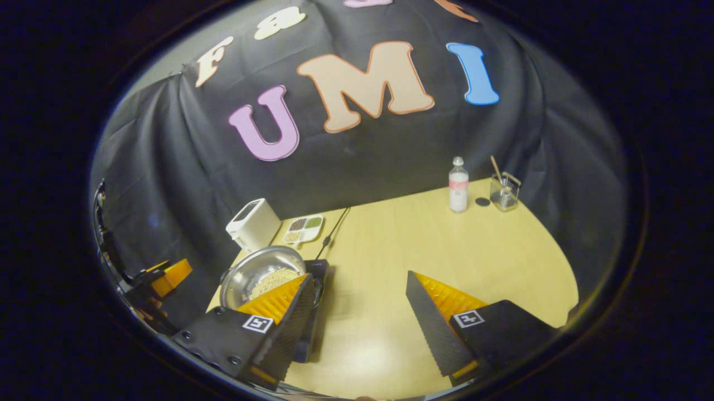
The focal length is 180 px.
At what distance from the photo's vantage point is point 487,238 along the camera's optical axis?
387 millimetres

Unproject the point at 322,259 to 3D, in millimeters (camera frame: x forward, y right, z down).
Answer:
(456, -93, 168)

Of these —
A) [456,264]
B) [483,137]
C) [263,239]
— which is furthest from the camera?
[263,239]

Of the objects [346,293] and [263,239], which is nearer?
[346,293]

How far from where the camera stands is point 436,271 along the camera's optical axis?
14.63 inches

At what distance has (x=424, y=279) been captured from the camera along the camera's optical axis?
0.395 ft

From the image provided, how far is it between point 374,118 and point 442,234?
0.449 metres

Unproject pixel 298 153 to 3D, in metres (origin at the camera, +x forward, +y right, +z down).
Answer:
(0.592, -0.209, -0.209)

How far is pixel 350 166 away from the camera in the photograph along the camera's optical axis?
0.622 meters

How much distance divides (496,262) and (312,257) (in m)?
0.538

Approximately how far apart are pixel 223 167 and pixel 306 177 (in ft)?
1.395

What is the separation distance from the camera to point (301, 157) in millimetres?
603

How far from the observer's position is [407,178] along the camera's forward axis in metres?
0.641

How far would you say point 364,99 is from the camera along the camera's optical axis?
0.463 meters

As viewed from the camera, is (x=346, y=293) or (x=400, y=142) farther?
(x=400, y=142)

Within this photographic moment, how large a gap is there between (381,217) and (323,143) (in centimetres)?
35.7

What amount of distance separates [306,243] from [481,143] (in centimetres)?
77.8

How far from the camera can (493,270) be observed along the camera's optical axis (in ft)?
0.990

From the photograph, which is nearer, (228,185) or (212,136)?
(212,136)

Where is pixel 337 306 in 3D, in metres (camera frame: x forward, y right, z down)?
(0.365, -0.047, 0.277)

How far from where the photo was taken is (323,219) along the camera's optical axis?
704 millimetres

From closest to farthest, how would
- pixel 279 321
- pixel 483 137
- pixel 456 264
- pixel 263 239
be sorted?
pixel 279 321 → pixel 456 264 → pixel 483 137 → pixel 263 239

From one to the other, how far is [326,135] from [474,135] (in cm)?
52.8
